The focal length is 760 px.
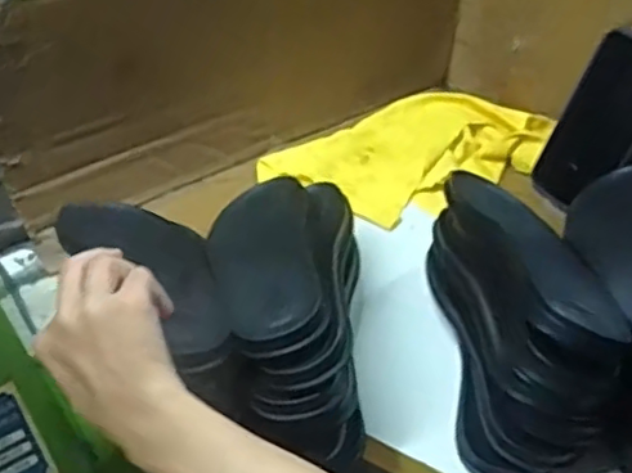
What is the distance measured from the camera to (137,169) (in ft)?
2.507

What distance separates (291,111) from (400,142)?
123mm

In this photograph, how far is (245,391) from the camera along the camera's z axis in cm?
49.4

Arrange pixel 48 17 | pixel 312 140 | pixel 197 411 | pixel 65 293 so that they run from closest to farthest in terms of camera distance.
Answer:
pixel 197 411 < pixel 65 293 < pixel 48 17 < pixel 312 140

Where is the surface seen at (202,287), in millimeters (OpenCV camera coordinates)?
(-82, 37, 541)

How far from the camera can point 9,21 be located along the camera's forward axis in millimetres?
613

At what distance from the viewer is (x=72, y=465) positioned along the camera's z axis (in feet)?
1.676

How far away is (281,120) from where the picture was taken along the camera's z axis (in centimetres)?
83.1

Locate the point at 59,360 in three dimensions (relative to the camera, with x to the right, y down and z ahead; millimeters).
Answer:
(-152, 74, 441)

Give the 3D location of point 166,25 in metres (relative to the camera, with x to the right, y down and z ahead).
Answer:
(-0.138, -0.193, 0.697)

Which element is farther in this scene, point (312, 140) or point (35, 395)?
point (312, 140)

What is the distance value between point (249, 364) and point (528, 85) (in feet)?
1.642

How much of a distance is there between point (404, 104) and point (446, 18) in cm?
10.5

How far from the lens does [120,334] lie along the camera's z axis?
0.432 m

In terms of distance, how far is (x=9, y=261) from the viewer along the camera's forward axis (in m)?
0.712

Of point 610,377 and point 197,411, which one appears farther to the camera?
point 610,377

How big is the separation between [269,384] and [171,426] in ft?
0.337

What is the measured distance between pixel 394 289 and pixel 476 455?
18.6 cm

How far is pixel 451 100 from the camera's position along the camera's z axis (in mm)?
873

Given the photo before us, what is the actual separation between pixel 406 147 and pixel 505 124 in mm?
107

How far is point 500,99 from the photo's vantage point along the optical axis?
88.5cm

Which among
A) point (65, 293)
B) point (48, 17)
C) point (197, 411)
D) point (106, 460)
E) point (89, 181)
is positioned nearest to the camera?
point (197, 411)

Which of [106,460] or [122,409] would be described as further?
[106,460]
